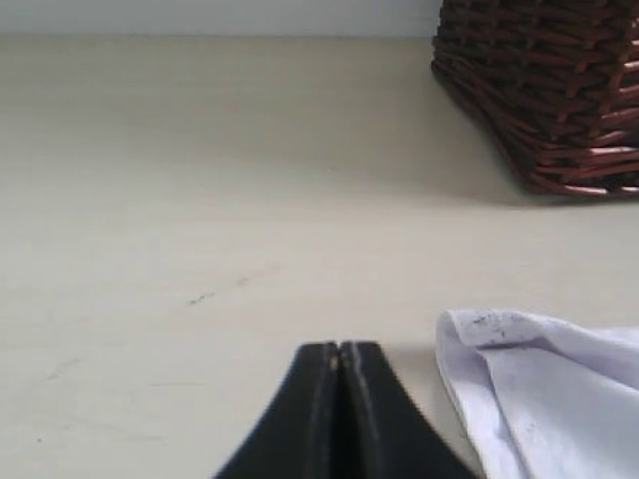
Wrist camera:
Need to know the nearer one: pixel (12, 125) or pixel (546, 267). Tell me briefly.
Answer:
Pixel (546, 267), by the look of it.
how far past pixel (172, 334) is pixel (25, 106), depth-wise
Give it in inches. Tell me briefly.
Answer:
About 6.7 inches further away.
Along the viewing direction, how far away is pixel (206, 248)? Give it in inches. Answer in a sentence.
Answer:
That's 15.9 inches.
distance from camera to pixel (433, 306)? Give it in inches. Tell me briefly.
Answer:
Roughly 14.7 inches.
How far is pixel (291, 277) from me, looking through this camera? Give it in inches. Tell me briefly.
Answer:
About 15.2 inches from the camera.
